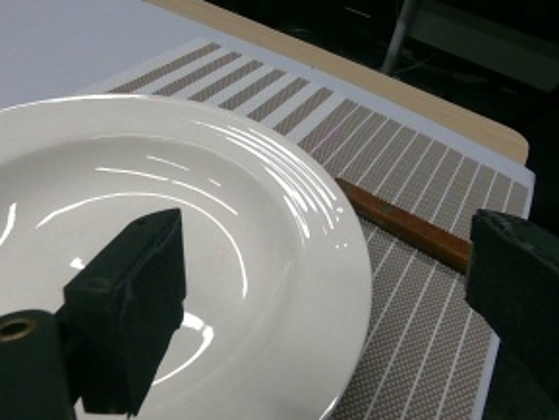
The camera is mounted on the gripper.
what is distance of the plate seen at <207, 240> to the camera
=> The depth is 206mm.
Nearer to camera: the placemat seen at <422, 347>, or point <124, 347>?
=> Point <124, 347>, it seems.
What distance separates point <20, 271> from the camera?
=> Looks like 183mm.
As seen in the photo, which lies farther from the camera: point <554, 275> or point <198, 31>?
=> The more distant is point <198, 31>.
